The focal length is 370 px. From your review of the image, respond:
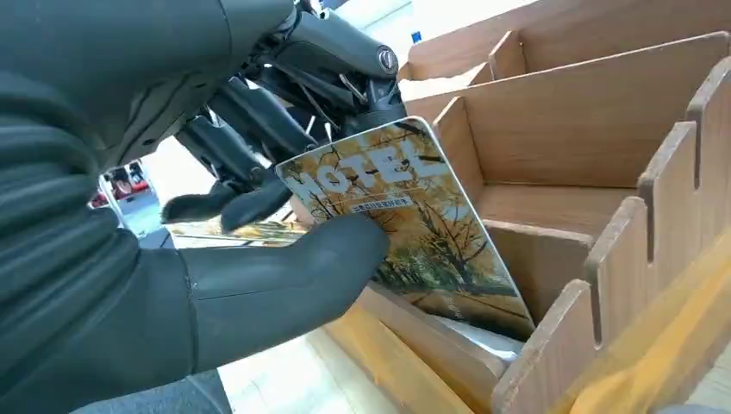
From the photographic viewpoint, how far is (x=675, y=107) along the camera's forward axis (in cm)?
12.6

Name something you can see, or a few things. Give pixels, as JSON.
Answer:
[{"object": "card", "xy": [414, 225]}]
